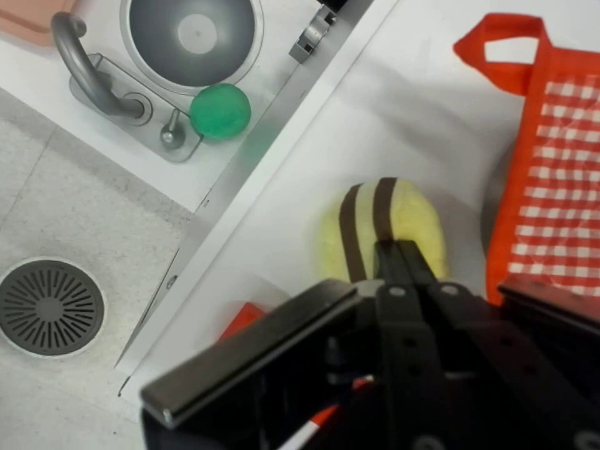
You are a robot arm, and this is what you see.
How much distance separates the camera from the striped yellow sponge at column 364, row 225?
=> Estimated at 0.173 meters.
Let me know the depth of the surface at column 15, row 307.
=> Approximately 1.047 meters.
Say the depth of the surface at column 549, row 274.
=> About 0.172 meters.
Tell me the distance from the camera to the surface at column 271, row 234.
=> The depth is 0.218 meters.
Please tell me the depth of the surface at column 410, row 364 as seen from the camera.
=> 0.090 meters from the camera.
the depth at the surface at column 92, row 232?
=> Around 1.051 meters.
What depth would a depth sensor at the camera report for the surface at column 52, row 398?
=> About 1.131 meters.
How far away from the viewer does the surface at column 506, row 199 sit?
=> Maybe 0.162 meters.
